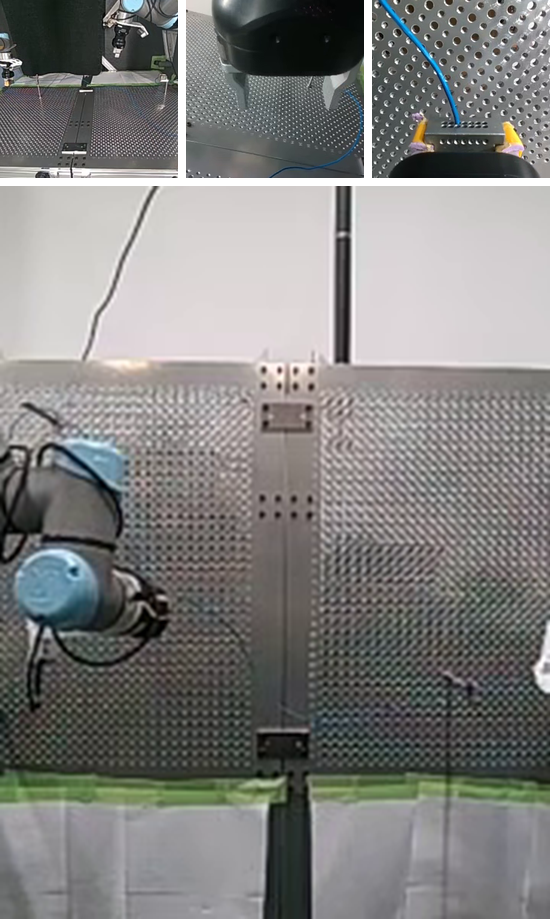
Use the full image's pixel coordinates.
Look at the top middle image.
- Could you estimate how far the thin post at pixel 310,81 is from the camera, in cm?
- About 74.9 cm
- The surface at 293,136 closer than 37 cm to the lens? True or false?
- False
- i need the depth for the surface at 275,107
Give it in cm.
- About 63.5 cm
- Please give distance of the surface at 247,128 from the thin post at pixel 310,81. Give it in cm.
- About 29.9 cm
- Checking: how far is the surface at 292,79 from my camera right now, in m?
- About 0.768 m
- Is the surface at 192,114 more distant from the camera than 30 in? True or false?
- False
